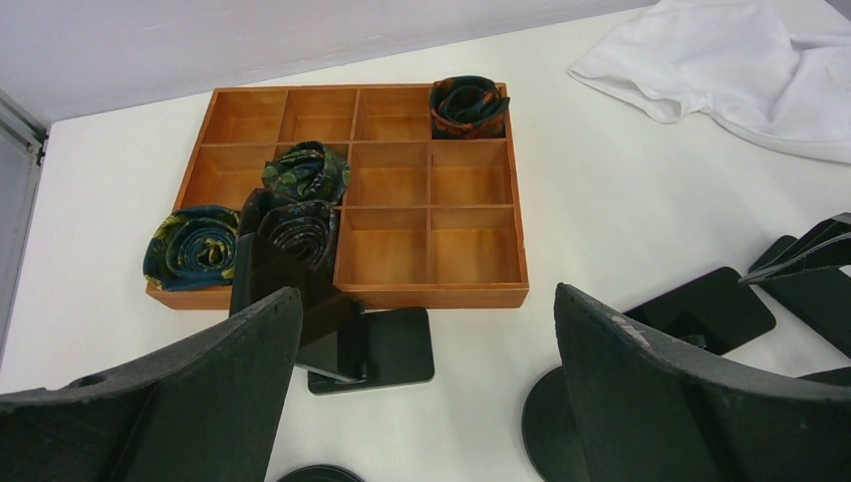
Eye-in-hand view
### Would you say the wooden tray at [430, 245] is less than 5.1 inches from the gripper's fingertips? Format: JSON
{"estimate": false}

